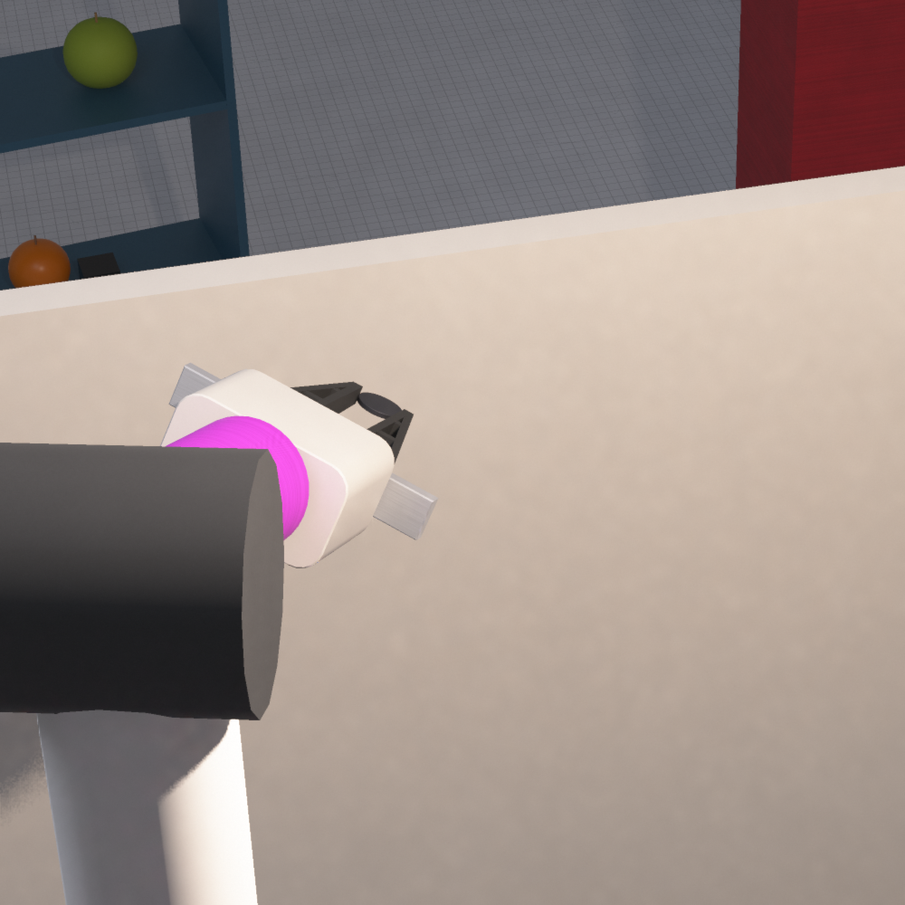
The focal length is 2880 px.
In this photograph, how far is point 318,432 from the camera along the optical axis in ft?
3.296

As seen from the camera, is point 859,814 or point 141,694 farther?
point 859,814

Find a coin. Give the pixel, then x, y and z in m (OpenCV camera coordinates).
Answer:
(377,404), at (-0.029, -0.018, 1.112)

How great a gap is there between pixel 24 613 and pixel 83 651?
1.5 cm

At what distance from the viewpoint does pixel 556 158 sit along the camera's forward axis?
3.644m

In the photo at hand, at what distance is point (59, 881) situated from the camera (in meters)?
1.386

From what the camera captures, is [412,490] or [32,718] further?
[32,718]

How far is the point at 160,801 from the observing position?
640 mm

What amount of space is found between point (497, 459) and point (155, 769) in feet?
2.198

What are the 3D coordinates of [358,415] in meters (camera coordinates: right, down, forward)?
(-0.041, -0.016, 1.266)

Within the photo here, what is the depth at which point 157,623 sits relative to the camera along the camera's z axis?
1.975 ft

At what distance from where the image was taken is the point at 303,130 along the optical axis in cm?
372.5

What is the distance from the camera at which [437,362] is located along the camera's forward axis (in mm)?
1259

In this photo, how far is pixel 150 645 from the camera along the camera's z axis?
60.4cm

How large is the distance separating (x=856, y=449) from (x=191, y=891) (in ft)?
2.384

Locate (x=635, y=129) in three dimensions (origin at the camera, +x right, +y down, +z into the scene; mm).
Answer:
(235, -414, 3698)

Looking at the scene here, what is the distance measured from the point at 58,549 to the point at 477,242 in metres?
0.647

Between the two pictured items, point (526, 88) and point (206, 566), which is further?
point (526, 88)
